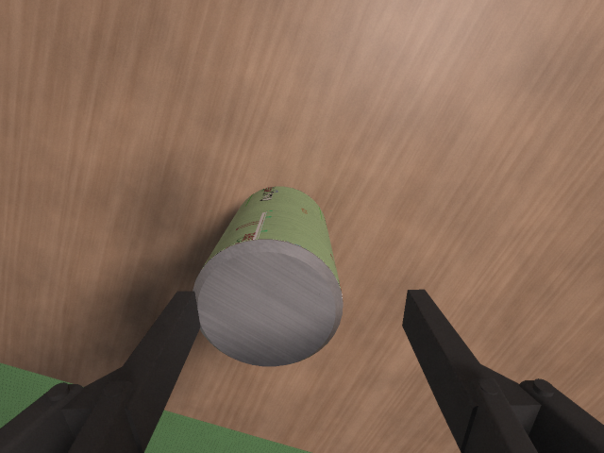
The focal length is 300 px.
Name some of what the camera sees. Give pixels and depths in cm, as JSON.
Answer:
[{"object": "can", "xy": [271, 281], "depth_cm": 13.9}]

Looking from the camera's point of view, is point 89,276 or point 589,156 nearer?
point 589,156

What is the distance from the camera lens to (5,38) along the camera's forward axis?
20.0 centimetres

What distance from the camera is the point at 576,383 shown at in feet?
1.017

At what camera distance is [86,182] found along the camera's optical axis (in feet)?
0.768

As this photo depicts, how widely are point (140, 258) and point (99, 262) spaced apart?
0.036 meters

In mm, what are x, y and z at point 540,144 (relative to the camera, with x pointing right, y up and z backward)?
(176, 60, -225)

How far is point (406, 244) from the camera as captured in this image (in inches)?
9.99

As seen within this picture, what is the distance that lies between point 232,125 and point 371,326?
8.31 inches

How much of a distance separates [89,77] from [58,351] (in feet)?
0.832

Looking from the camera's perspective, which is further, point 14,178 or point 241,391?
point 241,391

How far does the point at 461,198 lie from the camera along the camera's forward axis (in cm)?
24.0

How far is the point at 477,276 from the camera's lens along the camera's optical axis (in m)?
0.265

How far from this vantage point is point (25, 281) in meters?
0.265

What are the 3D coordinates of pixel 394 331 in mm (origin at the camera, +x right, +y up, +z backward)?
(87, -99, -286)

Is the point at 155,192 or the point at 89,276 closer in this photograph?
the point at 155,192

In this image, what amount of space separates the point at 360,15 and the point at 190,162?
0.154m

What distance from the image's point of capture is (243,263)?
0.136 metres
